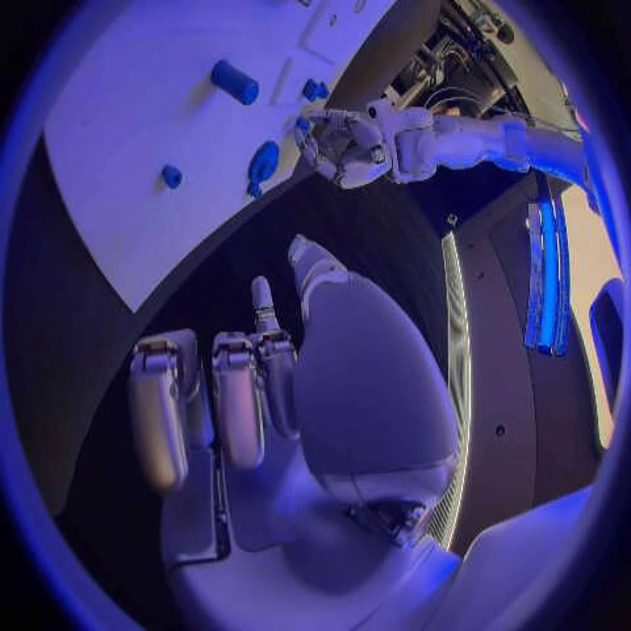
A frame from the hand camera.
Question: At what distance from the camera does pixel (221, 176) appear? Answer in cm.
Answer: 17.8 cm

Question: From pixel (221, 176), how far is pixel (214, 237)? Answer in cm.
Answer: 12.0 cm

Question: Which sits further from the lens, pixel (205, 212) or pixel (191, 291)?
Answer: pixel (191, 291)

